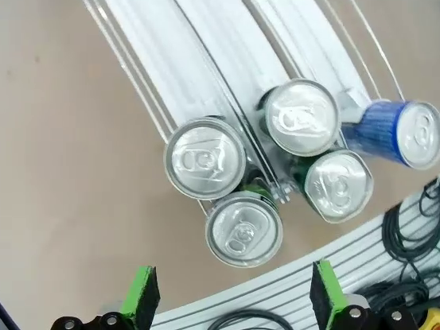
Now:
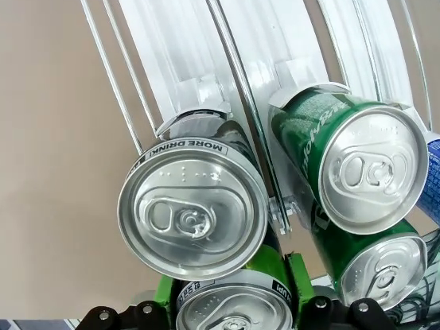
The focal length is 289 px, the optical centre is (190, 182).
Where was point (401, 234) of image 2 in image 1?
[337, 153]
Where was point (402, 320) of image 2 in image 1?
[429, 296]
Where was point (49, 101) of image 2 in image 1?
[95, 136]
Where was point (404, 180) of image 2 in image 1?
[326, 120]
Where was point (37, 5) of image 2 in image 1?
[76, 65]
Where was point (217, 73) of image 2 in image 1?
[214, 97]
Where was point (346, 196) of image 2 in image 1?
[288, 133]
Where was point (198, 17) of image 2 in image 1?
[194, 61]
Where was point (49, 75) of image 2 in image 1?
[93, 116]
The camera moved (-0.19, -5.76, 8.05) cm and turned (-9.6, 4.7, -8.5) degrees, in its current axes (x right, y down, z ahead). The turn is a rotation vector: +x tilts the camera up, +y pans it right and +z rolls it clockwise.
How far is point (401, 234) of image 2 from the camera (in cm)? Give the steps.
Same point in image 1: (337, 153)
Lens distortion: too large to triangulate
Depth by eye: about 9.9 cm
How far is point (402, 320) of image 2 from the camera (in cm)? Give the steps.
Same point in image 1: (429, 296)
Lens distortion: too large to triangulate
Depth by eye: about 46.7 cm
